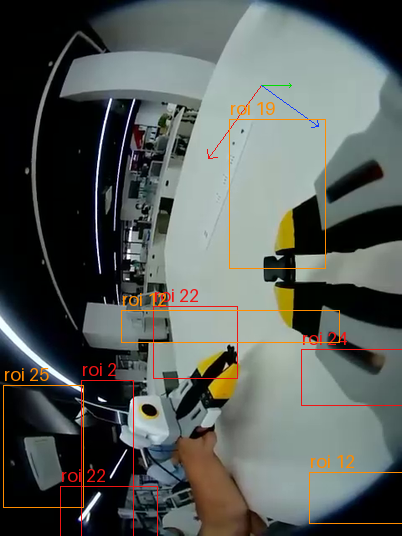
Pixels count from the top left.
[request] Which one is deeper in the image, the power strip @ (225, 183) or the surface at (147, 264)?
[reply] The surface at (147, 264)
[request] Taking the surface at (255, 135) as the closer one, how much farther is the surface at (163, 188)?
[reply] 190.5 centimetres
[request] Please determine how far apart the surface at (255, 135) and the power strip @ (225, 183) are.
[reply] 11.9 centimetres
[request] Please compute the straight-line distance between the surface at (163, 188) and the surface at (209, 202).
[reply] 201.7 centimetres
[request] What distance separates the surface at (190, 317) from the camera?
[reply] 47.7 centimetres
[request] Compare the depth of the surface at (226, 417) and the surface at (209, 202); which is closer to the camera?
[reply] The surface at (226, 417)
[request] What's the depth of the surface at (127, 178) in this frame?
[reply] 460.0 centimetres
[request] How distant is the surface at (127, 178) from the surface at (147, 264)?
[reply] 345.9 centimetres
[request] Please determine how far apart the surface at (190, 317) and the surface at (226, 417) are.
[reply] 28.8 centimetres
